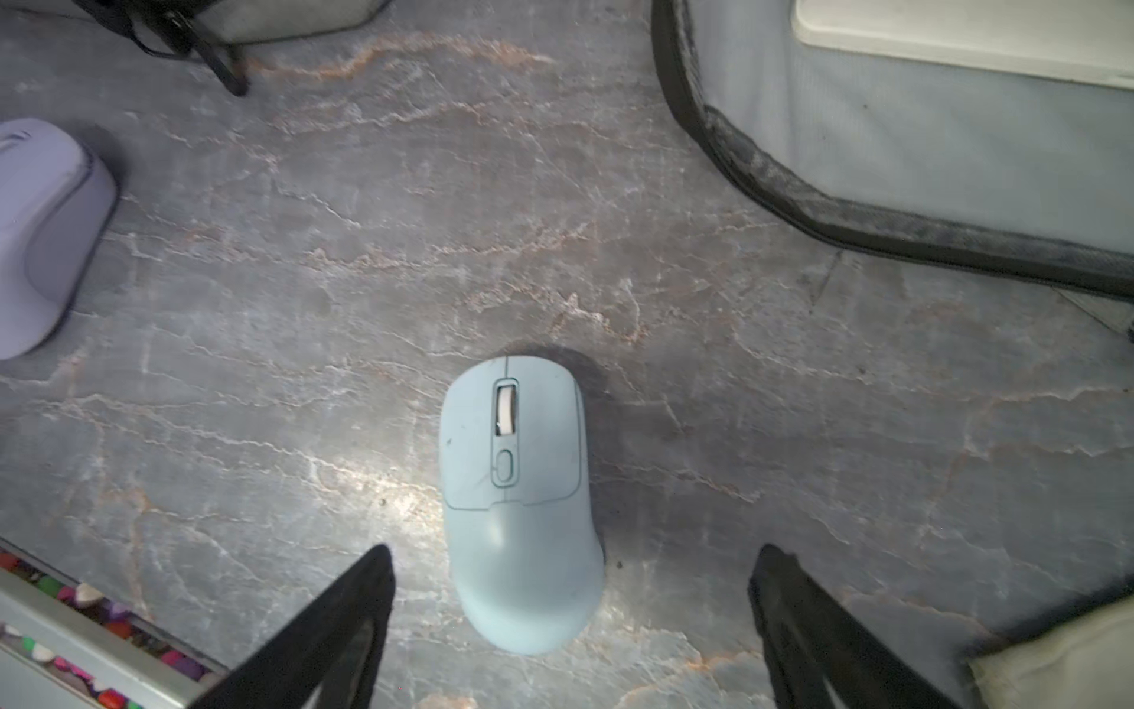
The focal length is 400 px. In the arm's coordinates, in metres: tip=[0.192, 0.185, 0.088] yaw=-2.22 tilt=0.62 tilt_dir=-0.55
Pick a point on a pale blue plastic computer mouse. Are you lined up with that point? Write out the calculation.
Pale blue plastic computer mouse: pixel (517, 508)
Going straight down, the gripper lands at: (576, 524)
Offset right in the image ≈ -0.021 m
Offset up in the image ≈ 0.006 m
Image right, in the arm's axes = (cos(yaw), sin(yaw)) = (cos(-2.22), sin(-2.22)) = (-0.605, -0.797)
Image up, in the arm's axes = (-sin(yaw), cos(yaw)) = (0.797, -0.605)
Move = offset right × image right + offset up × image up = -0.021 × (-0.605, -0.797) + 0.006 × (0.797, -0.605) = (0.017, 0.013) m
Target = tip + move = (0.192, 0.185) + (0.017, 0.013) = (0.209, 0.198) m
Distance to move = √(0.017² + 0.013²) = 0.021 m
Lined up (within 0.02 m)? 0.021 ≥ 0.02, so no
